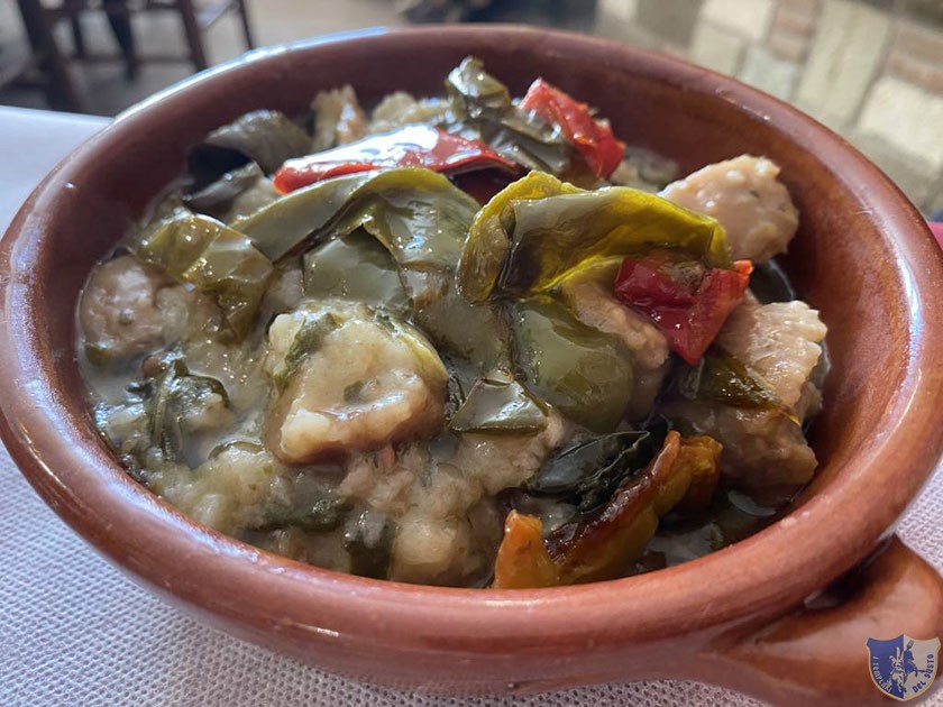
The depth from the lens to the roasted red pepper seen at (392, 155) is 26.7 centimetres.
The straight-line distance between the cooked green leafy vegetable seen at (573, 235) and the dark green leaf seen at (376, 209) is 3.9 centimetres.
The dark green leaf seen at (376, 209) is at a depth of 25.1 centimetres.
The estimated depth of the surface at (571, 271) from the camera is 24.2 centimetres.
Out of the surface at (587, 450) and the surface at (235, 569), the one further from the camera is the surface at (587, 450).
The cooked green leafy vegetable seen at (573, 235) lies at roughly 23.8 centimetres from the camera.
